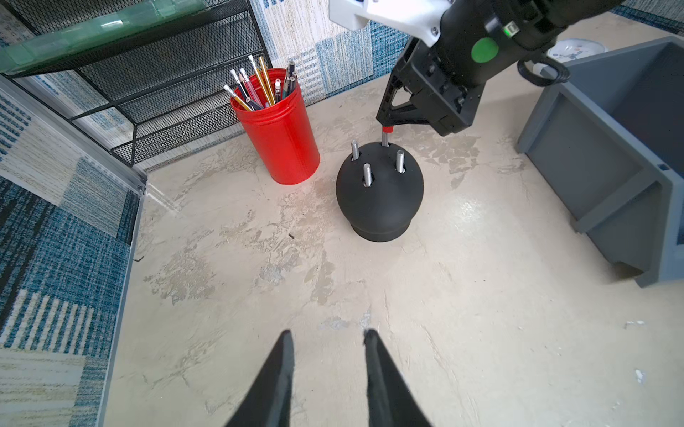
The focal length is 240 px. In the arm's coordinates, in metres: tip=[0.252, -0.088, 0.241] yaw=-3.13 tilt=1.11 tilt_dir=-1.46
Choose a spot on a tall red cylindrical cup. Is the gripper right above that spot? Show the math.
Tall red cylindrical cup: pixel (280, 136)
Going straight down, the gripper lands at: (369, 376)
Offset right in the image ≈ -0.101 m
Offset up in the image ≈ 0.283 m
Image right, in the arm's axes = (cos(yaw), sin(yaw)) = (cos(-3.13), sin(-3.13)) = (-1.000, -0.012)
Image up, in the arm's axes = (-sin(yaw), cos(yaw)) = (0.012, -1.000)
Move = offset right × image right + offset up × image up = -0.101 × (-1.000, -0.012) + 0.283 × (0.012, -1.000) = (0.104, -0.282) m
Target = tip + move = (0.252, -0.088) + (0.104, -0.282) = (0.356, -0.370) m
Length of the move = √(0.104² + (-0.282)²) = 0.301 m
Lined up (within 0.02 m)? 0.301 ≥ 0.02, so no
